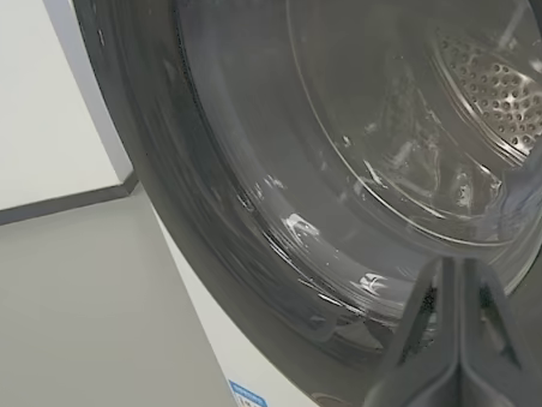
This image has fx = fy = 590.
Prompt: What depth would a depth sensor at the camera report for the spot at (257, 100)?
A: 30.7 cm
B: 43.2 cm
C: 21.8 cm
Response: B: 43.2 cm

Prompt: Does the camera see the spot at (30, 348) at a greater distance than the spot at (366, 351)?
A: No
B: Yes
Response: B: Yes

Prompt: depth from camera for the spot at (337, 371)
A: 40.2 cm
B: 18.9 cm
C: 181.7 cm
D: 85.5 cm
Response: A: 40.2 cm

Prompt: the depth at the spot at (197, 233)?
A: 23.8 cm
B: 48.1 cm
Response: B: 48.1 cm

